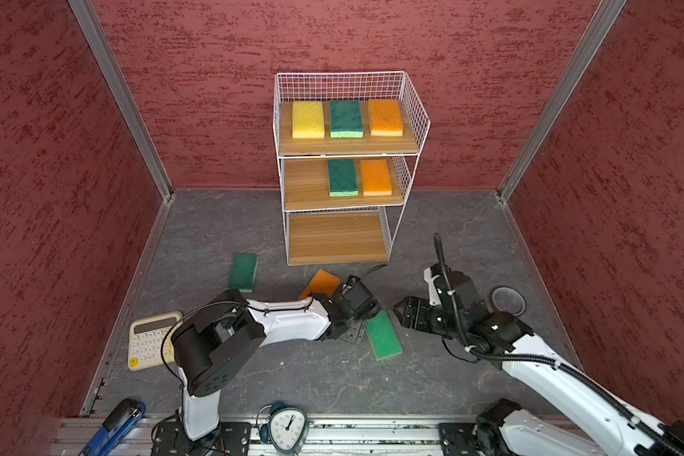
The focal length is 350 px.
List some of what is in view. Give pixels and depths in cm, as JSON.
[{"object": "yellow sponge", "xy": [307, 116], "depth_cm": 77.9}, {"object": "green analog clock", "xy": [285, 428], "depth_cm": 74.1}, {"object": "white wire wooden shelf rack", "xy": [350, 144], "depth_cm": 75.1}, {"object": "right black corrugated cable", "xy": [624, 413], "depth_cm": 44.0}, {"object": "blue stapler tool", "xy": [127, 413], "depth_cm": 76.7}]
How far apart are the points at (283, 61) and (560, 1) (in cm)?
65.7
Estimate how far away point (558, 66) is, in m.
0.930
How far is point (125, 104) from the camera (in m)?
0.995
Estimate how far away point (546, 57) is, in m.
0.906
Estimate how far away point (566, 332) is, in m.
0.969
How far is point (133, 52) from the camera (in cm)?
90.7
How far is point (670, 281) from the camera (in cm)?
68.1
